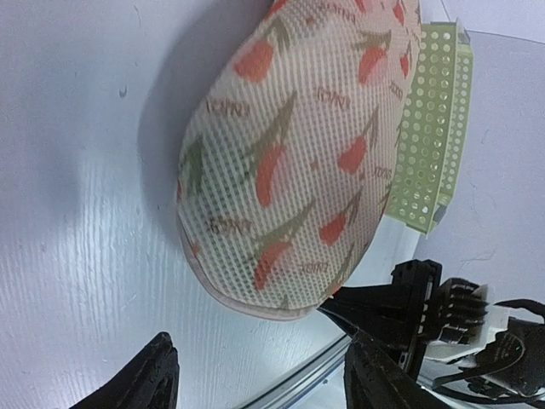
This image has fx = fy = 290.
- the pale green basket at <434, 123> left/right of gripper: Right.
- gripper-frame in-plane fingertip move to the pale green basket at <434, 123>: 20.6 cm to the right and 4.1 cm up.
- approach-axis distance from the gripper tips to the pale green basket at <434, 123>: 25.3 cm.
